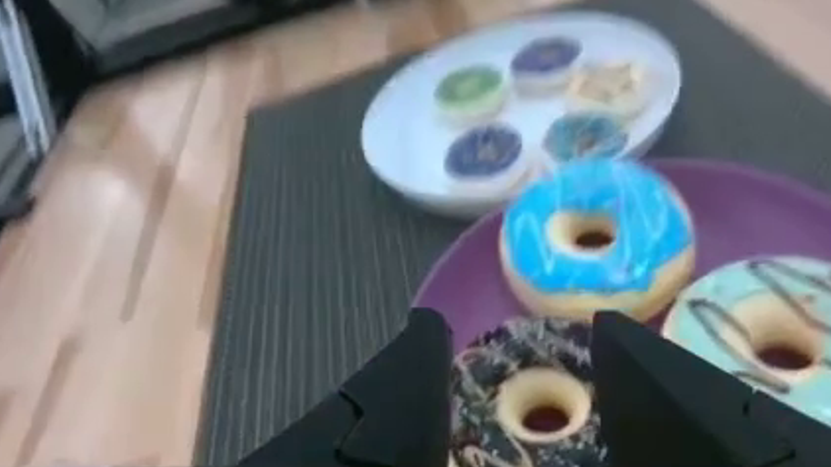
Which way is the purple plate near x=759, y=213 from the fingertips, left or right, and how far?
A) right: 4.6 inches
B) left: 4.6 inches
A
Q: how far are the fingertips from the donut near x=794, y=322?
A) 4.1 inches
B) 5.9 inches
B
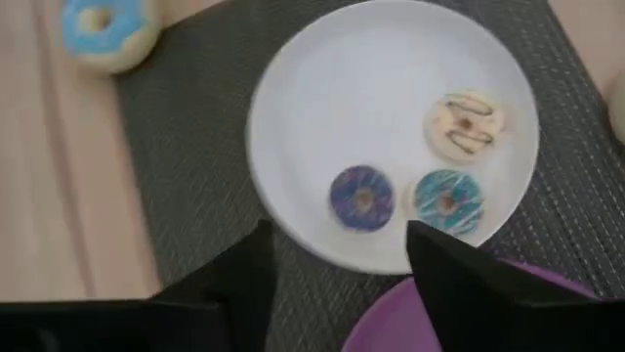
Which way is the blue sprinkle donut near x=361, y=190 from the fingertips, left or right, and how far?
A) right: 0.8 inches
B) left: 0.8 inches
A
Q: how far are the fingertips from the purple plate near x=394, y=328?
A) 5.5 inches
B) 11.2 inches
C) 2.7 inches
A
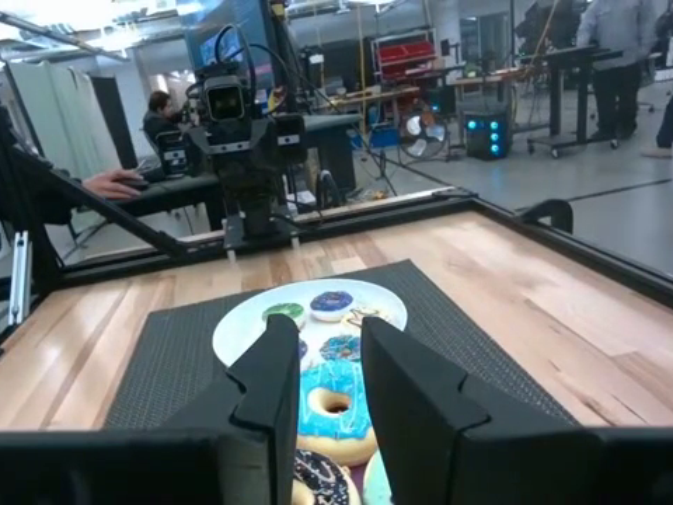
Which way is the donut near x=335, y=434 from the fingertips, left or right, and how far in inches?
Right: 0.8 inches.
